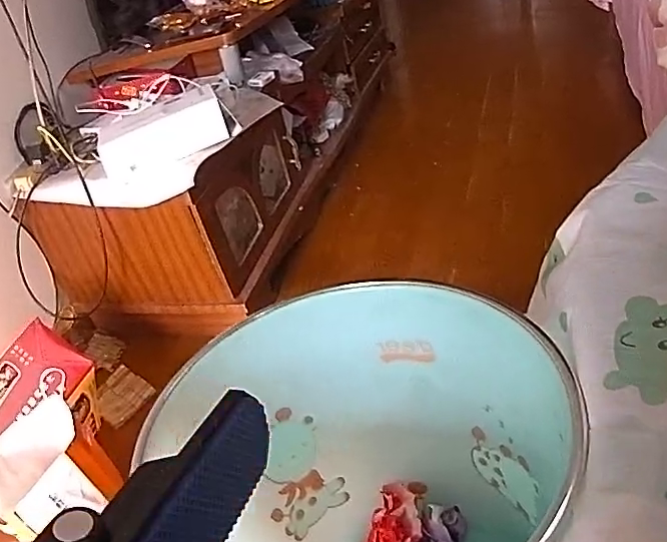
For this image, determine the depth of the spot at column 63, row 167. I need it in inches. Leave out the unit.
48.0
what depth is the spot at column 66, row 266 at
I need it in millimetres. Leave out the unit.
1321
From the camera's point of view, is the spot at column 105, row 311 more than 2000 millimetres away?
Nope
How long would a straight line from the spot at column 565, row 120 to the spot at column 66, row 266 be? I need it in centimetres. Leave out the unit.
146.4
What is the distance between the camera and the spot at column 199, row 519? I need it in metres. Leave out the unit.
0.089
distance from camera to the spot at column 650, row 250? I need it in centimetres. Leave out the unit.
30.0
